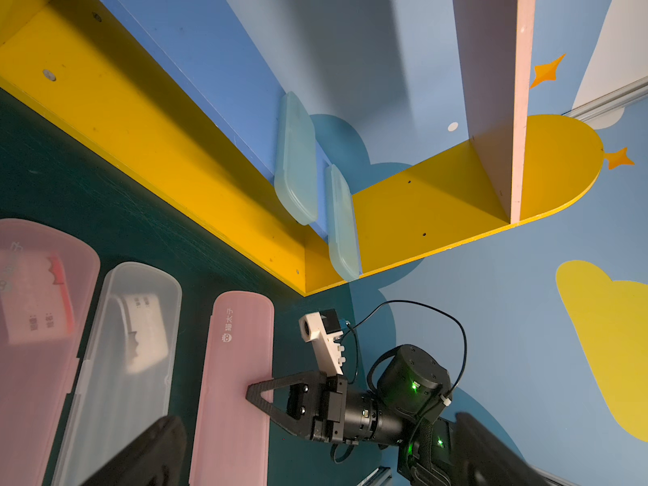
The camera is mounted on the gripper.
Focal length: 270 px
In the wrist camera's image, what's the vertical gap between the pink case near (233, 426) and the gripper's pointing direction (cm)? 18.4 cm down
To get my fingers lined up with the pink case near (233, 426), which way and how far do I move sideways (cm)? 9.0 cm to the left
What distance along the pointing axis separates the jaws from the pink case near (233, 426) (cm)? 12.2 cm
